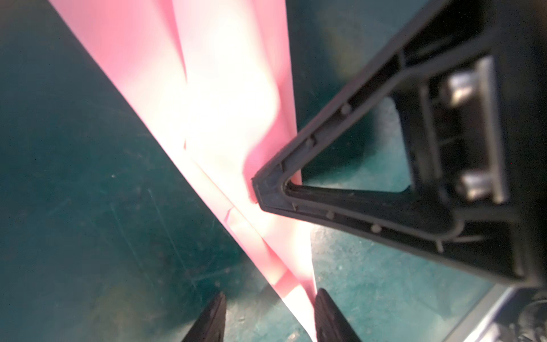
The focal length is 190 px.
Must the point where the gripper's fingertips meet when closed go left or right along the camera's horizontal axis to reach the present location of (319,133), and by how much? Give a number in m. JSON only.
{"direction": "right", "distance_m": 0.018}

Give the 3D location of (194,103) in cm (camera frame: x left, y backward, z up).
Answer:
(3.1, -7.9, 2.9)

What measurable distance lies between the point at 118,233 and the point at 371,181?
0.128 meters

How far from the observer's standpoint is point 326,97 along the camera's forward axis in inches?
3.75

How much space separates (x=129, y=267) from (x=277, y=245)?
0.066m

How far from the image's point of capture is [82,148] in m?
0.071

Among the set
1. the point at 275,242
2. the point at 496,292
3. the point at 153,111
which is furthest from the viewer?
the point at 496,292

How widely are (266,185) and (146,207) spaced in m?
0.051

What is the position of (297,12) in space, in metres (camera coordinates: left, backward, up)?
(-0.012, -0.085, 0.069)

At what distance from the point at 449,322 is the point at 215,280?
0.199m

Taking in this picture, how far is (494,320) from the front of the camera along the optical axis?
0.572 feet

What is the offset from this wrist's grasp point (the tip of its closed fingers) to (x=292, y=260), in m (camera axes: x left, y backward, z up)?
(-0.012, -0.009, 0.010)

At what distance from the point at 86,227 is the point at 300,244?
94 mm

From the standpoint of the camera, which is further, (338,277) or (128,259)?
(338,277)

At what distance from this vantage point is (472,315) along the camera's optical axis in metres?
0.167

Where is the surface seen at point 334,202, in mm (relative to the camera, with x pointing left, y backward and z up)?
(-24, -72, -8)

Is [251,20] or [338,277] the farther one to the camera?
[338,277]

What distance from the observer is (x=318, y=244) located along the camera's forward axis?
10.8 cm

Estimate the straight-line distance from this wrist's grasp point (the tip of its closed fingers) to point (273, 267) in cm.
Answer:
1.0

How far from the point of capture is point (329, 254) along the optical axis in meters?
0.111

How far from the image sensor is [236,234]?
0.092 meters

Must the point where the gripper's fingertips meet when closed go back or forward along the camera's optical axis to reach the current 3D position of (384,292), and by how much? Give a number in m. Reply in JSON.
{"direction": "forward", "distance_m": 0.036}

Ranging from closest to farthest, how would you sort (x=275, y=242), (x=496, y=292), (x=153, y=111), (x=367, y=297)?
1. (x=153, y=111)
2. (x=275, y=242)
3. (x=367, y=297)
4. (x=496, y=292)

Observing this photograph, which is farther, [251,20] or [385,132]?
[385,132]

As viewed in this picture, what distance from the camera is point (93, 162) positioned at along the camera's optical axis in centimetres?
7.3

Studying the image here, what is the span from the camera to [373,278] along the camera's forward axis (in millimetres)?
125

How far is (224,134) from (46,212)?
71 millimetres
